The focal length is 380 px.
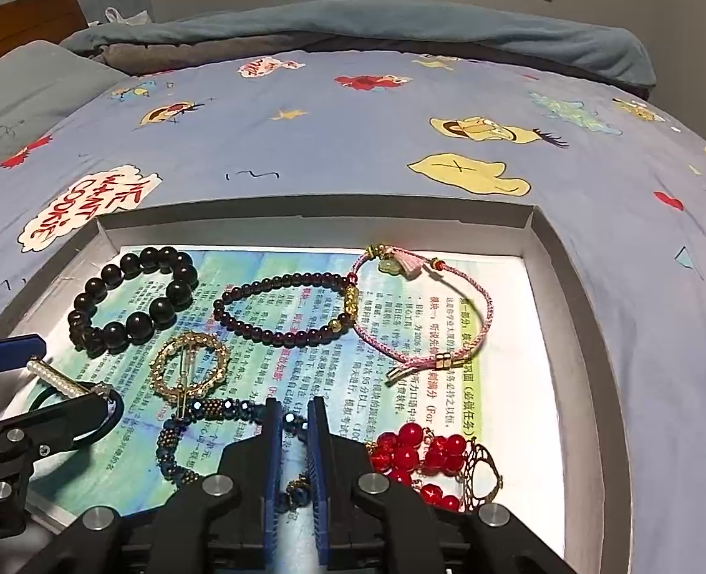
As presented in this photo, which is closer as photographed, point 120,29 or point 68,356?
point 68,356

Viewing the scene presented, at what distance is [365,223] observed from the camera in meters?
0.215

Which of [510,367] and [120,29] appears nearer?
[510,367]

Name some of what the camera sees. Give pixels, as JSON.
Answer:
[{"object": "blue bracelet", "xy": [195, 433]}]

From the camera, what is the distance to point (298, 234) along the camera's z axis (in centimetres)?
22.4

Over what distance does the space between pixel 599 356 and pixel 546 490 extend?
2.03 inches

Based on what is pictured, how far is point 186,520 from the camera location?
58 mm

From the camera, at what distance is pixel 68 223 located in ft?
0.945

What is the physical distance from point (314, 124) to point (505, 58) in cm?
72.6

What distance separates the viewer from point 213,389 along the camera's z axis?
156mm

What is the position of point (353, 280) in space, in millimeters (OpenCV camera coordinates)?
(0, -3, 200)

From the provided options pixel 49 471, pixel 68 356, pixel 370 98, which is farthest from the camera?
pixel 370 98

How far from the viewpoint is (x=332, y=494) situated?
7.5cm

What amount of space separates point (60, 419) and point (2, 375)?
93 millimetres

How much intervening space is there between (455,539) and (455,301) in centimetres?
13.5

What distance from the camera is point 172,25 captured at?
2.924 ft

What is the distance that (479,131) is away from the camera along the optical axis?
39.0 centimetres

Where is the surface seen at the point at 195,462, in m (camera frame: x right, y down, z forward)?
(-0.060, 0.068, 0.129)
